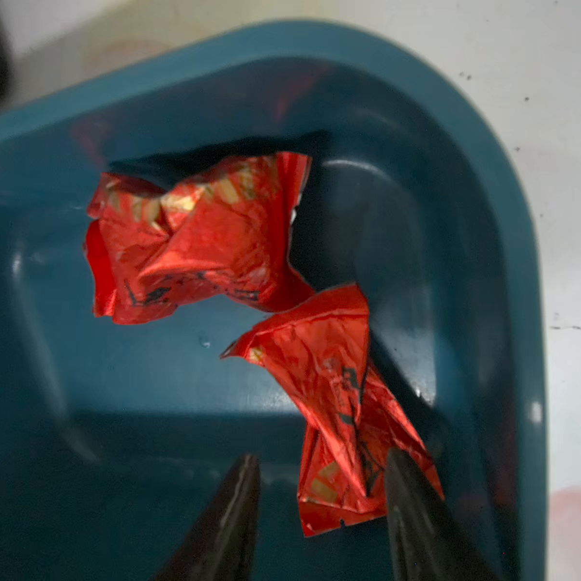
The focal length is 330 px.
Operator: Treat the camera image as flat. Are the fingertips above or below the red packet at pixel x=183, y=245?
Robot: The fingertips appear below the red packet at pixel x=183, y=245 in the camera image.
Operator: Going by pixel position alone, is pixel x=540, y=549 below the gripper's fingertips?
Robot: Yes.
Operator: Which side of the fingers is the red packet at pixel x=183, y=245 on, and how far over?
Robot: Lining my fingers up with the red packet at pixel x=183, y=245 takes a sideways move of 4.3 centimetres left.
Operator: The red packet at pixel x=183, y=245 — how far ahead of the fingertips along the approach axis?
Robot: The remaining forward travel before the fingers are even with the red packet at pixel x=183, y=245 is 3.3 centimetres.
